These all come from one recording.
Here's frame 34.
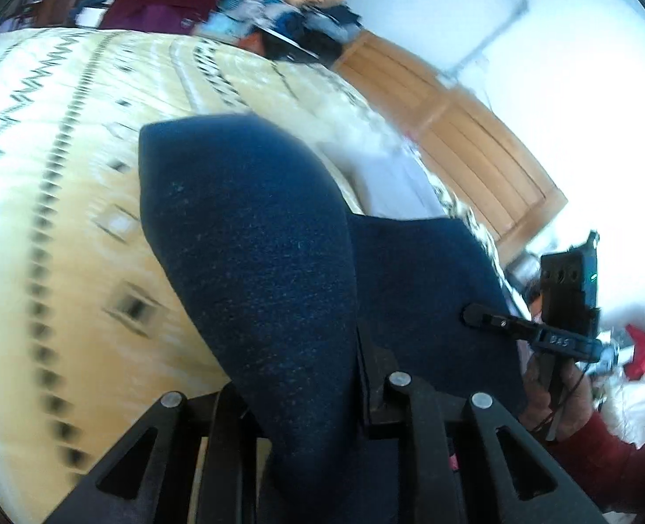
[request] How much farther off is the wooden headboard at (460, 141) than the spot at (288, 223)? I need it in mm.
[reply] about 894 mm
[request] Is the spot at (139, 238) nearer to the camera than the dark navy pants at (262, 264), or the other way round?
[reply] the dark navy pants at (262, 264)
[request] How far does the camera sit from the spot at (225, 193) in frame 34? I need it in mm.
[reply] about 105 mm
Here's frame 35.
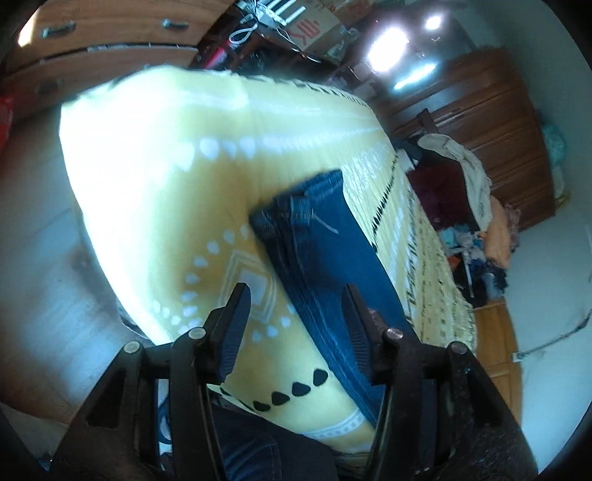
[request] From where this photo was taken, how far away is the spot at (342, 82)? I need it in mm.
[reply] about 1921 mm
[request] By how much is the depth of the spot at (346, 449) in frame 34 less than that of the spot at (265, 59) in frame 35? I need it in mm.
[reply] 837 mm
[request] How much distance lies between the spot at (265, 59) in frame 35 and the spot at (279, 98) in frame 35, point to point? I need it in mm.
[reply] about 1029 mm
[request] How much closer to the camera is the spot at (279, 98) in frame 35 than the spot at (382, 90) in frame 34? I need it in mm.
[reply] 978 mm
